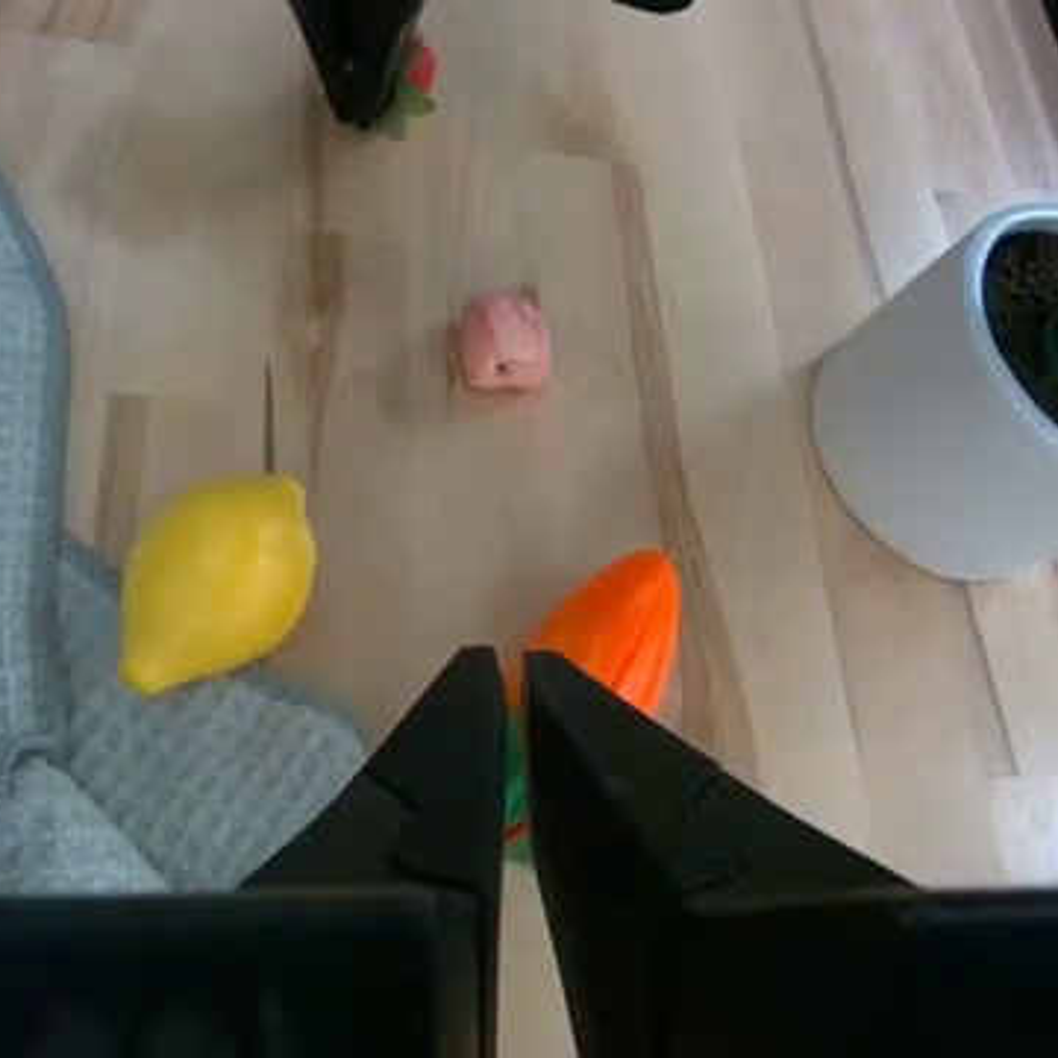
Measured across, the yellow lemon near (221, 559) comes to 4.4 cm.
Between the white pot and the yellow lemon near (221, 559), the greater distance from the camera belongs to the white pot.
